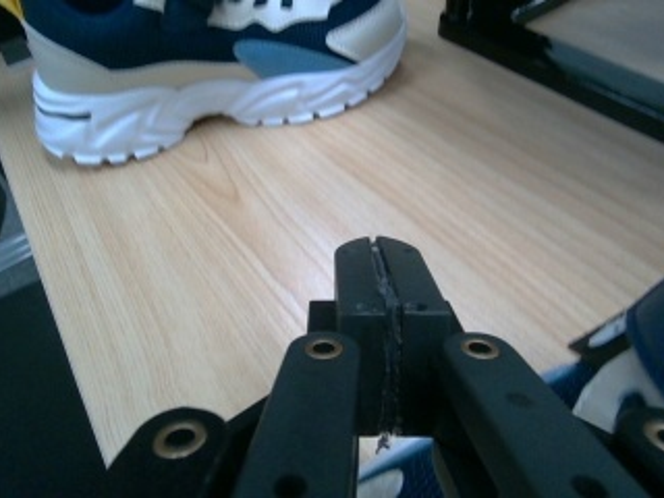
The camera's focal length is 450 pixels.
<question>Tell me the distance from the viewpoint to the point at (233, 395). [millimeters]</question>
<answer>~169 millimeters</answer>
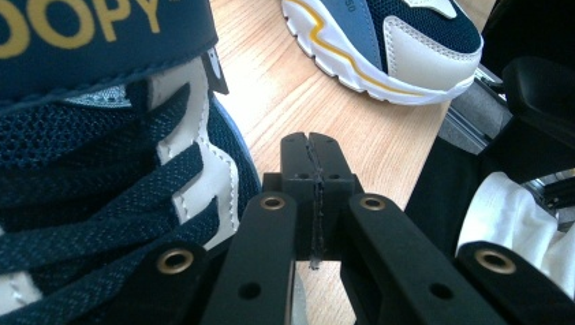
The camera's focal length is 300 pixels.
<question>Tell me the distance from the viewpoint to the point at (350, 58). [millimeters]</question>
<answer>~171 millimeters</answer>
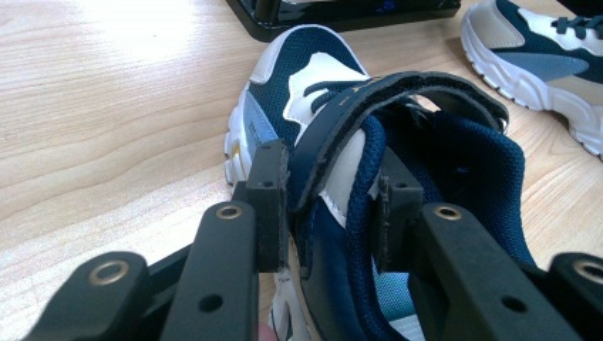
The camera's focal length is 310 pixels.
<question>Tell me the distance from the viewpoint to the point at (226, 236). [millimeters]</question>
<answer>~67 millimeters</answer>
